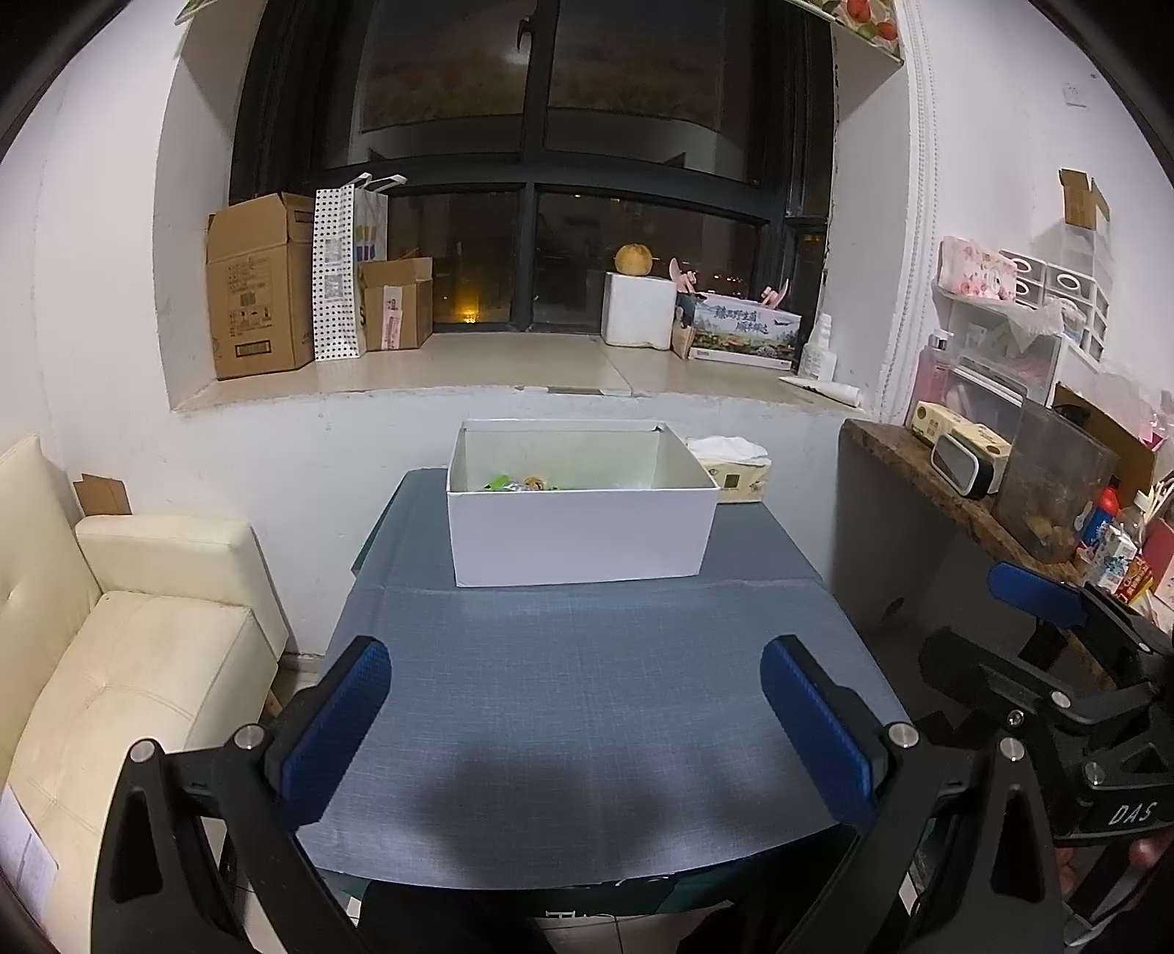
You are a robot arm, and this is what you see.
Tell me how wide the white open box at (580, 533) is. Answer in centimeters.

It's about 28.1 cm across.

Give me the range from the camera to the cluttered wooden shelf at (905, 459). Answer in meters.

Approximately 0.643 m.

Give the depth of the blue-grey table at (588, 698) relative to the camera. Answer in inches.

Depth: 14.6 in.

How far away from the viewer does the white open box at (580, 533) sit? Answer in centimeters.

Maybe 46.6 cm.

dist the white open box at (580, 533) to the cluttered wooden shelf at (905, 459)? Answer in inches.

roughly 24.1 in

